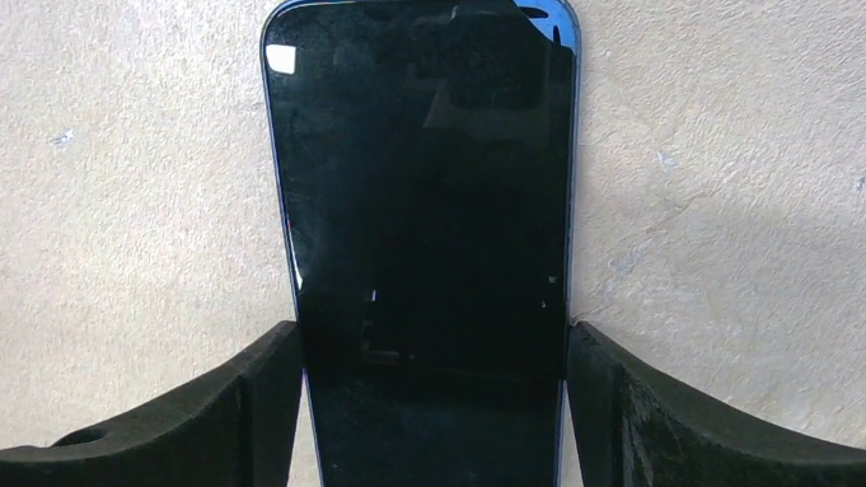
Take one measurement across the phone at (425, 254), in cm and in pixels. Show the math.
Physical size ≈ 7.1 cm
Edges: (289, 254), (569, 254)
Apparent size = 569 - 289 = 280 px
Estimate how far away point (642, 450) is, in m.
0.092
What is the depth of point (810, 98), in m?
0.123
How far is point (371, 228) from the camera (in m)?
0.138
